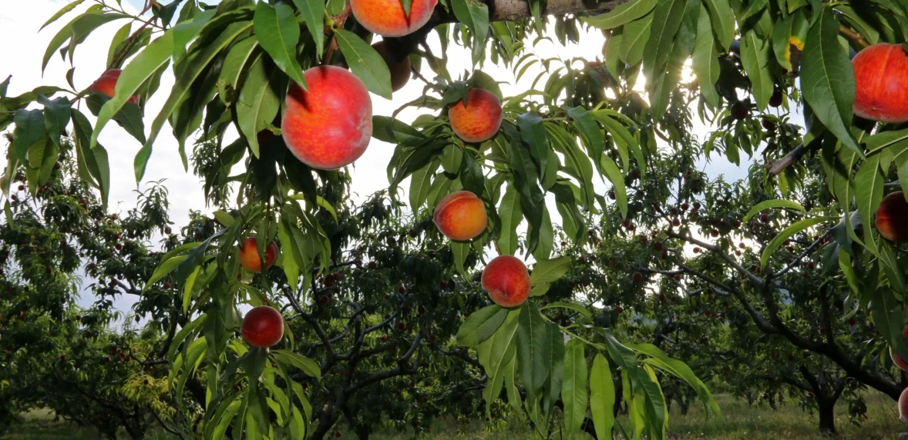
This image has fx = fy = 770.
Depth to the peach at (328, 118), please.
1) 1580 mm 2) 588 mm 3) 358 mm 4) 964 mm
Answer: 2)
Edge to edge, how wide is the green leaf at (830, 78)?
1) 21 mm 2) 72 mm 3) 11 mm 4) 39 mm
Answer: 4)
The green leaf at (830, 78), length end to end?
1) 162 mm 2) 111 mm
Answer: 2)
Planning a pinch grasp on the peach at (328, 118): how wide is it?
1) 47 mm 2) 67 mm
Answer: 2)
